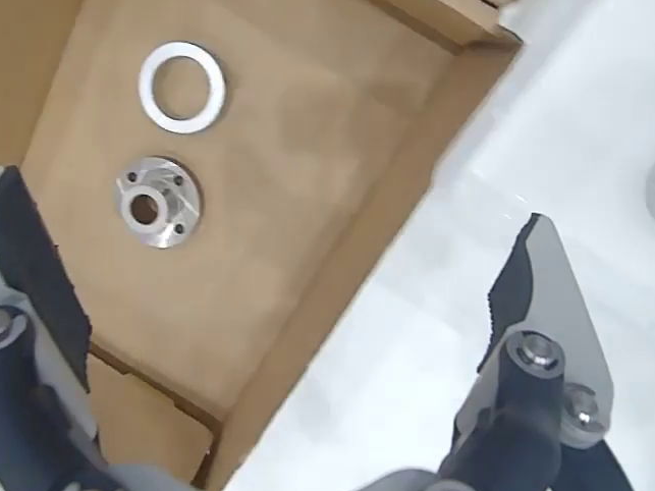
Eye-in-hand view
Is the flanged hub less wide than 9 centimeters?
yep
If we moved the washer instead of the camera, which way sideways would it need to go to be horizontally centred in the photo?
right
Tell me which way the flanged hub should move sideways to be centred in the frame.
right
